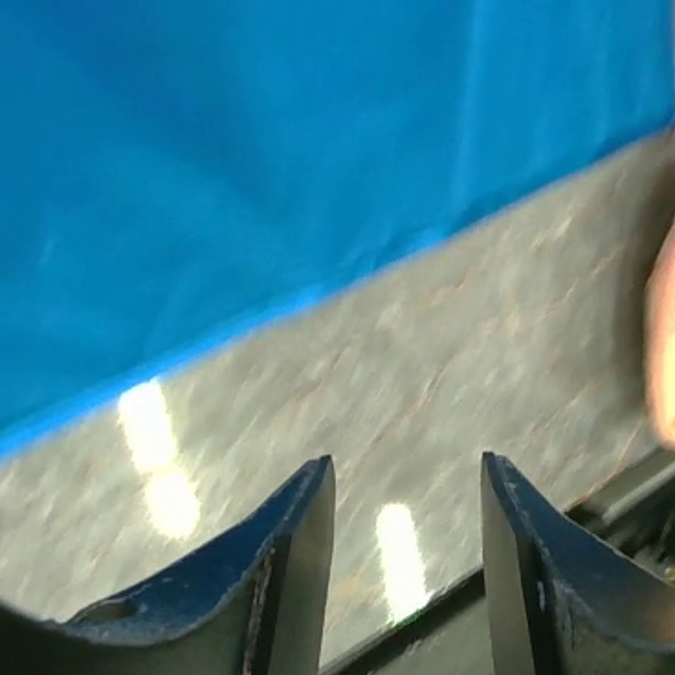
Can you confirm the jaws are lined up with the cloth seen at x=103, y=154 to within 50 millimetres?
no
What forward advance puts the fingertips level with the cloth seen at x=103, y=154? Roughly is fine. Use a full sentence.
The remaining forward travel before the fingers are even with the cloth seen at x=103, y=154 is 0.13 metres.
